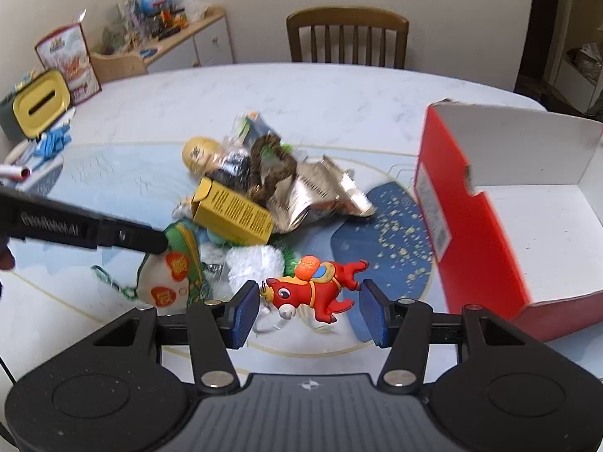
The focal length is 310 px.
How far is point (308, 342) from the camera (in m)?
0.23
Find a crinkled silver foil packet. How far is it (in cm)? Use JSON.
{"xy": [321, 189], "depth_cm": 30.3}
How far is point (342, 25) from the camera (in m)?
1.02
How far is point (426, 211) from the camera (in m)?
0.30
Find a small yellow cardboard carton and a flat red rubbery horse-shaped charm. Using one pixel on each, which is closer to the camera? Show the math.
Small yellow cardboard carton: pixel (233, 210), depth ~ 27.2 cm
Flat red rubbery horse-shaped charm: pixel (312, 289), depth ~ 13.9 cm
Comparison: 13.9 < 27.2
Closer to the camera: flat red rubbery horse-shaped charm
